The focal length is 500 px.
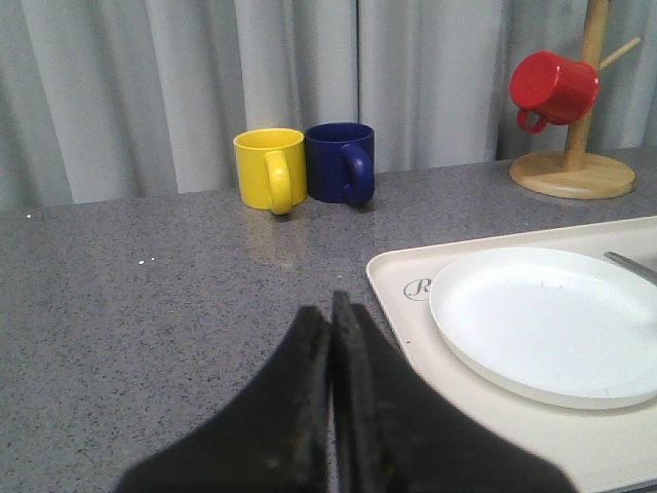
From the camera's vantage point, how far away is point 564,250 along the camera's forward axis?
1.646 ft

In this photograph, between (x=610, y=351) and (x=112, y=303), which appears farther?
(x=112, y=303)

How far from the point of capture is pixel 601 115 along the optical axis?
0.755 m

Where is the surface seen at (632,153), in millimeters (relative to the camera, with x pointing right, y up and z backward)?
(443, 102, -742)

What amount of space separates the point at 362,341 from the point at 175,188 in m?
0.659

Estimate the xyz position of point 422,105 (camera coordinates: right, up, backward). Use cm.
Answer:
(13.0, 16.6, -70.8)

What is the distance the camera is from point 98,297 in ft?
1.551

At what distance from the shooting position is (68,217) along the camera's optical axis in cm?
64.0

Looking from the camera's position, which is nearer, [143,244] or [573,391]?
[573,391]

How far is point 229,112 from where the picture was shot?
2.234 ft

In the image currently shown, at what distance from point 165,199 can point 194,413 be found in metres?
0.394

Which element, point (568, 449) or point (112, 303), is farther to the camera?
point (112, 303)

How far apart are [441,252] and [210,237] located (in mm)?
255

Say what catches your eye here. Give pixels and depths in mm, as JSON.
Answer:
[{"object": "red mug", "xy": [553, 87], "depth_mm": 550}, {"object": "tray", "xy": [411, 309], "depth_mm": 430}]

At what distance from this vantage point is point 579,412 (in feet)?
1.062

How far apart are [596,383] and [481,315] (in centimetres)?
9.7

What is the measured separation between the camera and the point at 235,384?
361mm

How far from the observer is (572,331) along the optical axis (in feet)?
1.283
